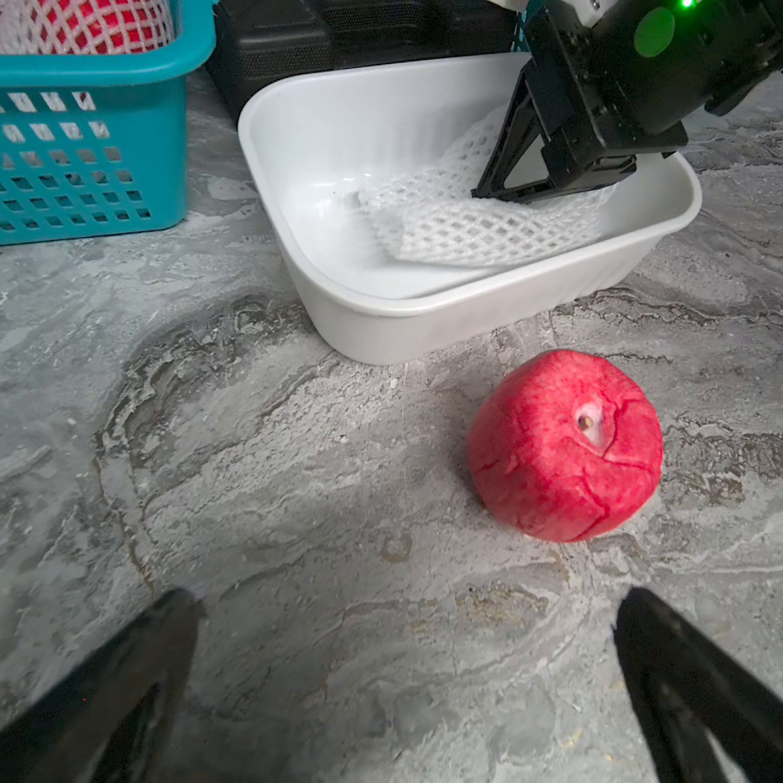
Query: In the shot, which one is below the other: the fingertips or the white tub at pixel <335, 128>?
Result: the fingertips
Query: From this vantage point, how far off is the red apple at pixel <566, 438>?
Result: 156 mm
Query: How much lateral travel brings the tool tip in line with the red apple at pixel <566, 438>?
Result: right 55 mm
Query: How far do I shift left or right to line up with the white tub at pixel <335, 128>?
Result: left 45 mm
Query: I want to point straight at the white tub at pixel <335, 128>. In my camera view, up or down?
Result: up
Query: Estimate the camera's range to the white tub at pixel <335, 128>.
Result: 265 mm
